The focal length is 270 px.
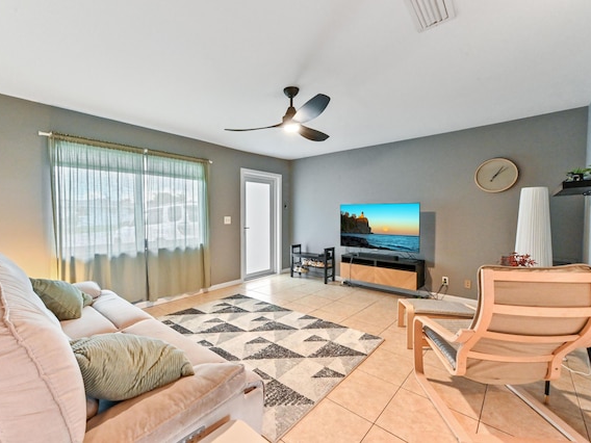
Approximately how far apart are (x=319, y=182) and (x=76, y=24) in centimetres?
409

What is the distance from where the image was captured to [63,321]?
1.85 metres

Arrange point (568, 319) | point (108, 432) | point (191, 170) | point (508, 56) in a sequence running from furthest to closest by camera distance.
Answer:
1. point (191, 170)
2. point (508, 56)
3. point (568, 319)
4. point (108, 432)

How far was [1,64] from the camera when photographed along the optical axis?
1.99 metres

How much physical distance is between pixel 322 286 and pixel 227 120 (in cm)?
301

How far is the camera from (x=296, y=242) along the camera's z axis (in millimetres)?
5689

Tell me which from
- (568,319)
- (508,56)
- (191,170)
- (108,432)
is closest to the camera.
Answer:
(108,432)

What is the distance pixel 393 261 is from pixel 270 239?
2.46 metres

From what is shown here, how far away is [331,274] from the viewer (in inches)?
201

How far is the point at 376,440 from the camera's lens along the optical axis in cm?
154

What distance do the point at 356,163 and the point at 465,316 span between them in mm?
3106

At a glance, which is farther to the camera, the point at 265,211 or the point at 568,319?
the point at 265,211

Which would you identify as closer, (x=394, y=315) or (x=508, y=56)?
(x=508, y=56)

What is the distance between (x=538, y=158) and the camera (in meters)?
3.28

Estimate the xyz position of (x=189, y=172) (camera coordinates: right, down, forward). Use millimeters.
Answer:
(-1577, -733, 3891)

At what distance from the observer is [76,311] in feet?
6.33

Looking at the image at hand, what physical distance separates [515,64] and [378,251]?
2.84 metres

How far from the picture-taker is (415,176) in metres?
4.13

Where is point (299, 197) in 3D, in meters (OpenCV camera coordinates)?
(0.06, -0.51, 5.56)

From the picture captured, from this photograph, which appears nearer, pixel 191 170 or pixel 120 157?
pixel 120 157

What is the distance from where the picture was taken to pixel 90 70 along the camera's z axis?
2.09 meters

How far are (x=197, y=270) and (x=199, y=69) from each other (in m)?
2.85

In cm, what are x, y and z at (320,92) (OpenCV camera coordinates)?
(23, -122, 252)
